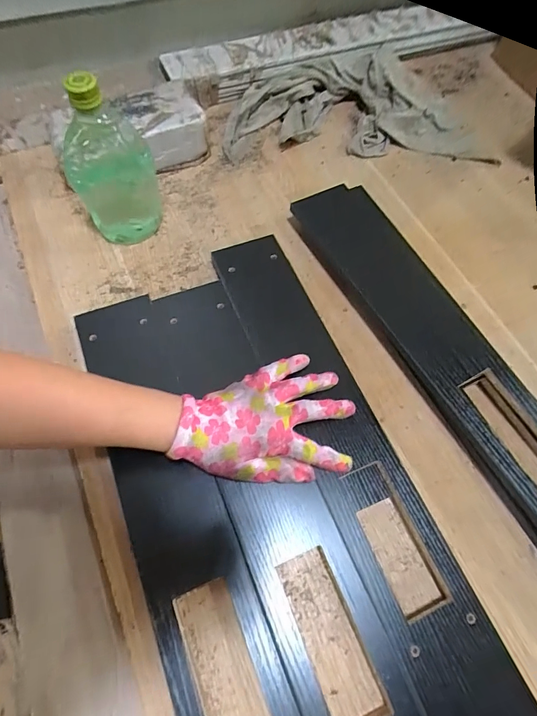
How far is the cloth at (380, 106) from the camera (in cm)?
63.1
